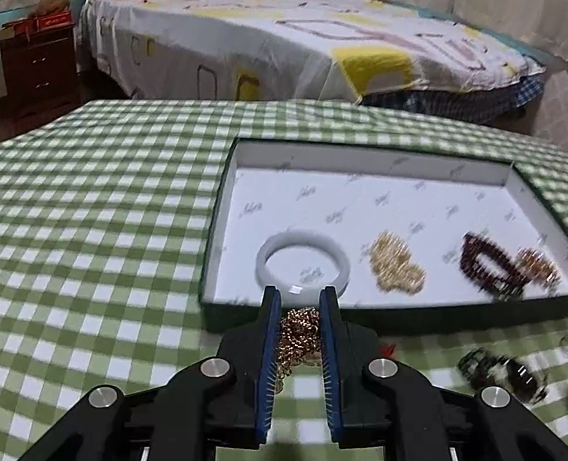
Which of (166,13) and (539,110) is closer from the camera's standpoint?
(166,13)

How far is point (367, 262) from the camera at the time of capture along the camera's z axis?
0.287 m

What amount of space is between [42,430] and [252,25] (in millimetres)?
789

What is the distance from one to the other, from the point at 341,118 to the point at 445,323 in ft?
1.247

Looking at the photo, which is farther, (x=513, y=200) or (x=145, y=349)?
(x=513, y=200)

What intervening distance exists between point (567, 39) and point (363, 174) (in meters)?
1.633

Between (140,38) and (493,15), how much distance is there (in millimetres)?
1614

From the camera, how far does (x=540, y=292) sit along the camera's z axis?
26.3 cm

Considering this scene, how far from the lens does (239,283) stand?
260mm

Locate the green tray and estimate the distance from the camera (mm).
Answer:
(419, 318), 218 mm

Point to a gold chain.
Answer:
(298, 342)

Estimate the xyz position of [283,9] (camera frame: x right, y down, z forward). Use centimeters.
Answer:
(-0.9, -72.3, 103.5)

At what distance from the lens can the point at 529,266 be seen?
0.279 meters

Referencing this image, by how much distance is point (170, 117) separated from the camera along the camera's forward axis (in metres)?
0.457

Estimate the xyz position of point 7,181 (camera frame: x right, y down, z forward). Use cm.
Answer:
(-33.0, -5.2, 33.9)

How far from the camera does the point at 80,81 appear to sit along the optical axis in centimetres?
193.7

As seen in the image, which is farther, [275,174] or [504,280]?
[275,174]

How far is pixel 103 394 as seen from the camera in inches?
2.54

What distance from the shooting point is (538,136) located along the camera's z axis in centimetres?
149.0
